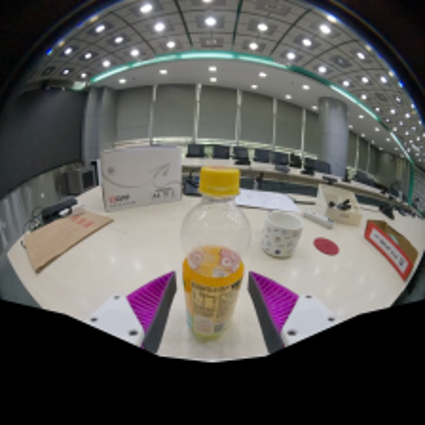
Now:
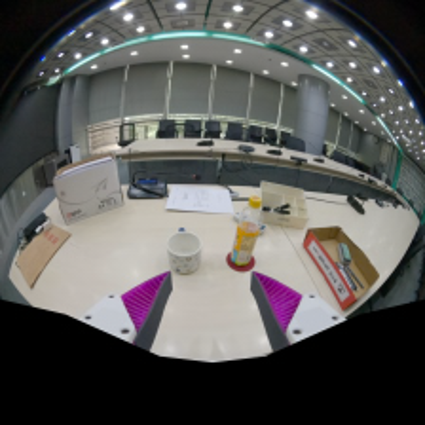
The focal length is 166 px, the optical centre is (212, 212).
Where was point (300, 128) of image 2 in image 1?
[324, 151]
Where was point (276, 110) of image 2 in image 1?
[299, 137]
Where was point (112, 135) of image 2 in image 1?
hidden
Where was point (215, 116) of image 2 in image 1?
[242, 142]
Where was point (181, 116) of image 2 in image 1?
[209, 141]
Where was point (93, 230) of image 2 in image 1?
[147, 217]
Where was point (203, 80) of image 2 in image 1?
[230, 105]
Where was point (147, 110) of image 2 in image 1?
[175, 133]
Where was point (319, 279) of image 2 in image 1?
[384, 260]
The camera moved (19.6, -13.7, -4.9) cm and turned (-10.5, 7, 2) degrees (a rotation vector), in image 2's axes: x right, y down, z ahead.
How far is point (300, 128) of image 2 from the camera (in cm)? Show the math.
Same point in image 1: (324, 151)
Lens distortion: too large to triangulate
Depth by eye ≈ 363.5 cm
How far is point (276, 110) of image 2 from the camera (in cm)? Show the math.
Same point in image 1: (299, 137)
Lens distortion: too large to triangulate
Depth by eye ≈ 505.6 cm
